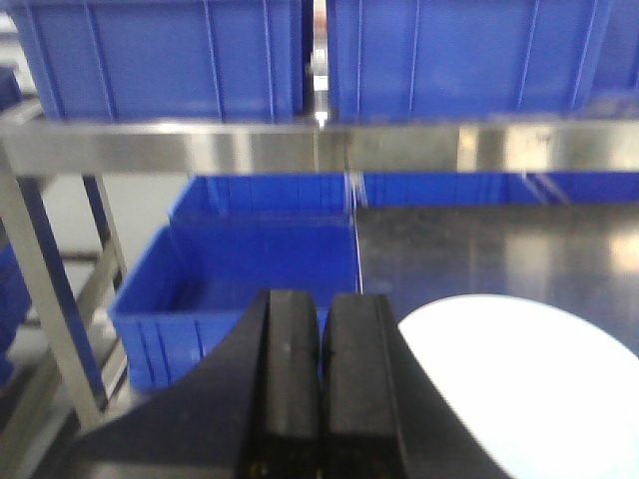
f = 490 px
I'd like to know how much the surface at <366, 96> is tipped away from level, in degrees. 89
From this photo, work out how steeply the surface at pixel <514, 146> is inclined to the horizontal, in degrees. 90
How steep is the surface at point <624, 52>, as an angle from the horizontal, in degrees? 87
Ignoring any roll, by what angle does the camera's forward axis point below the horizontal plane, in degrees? 31
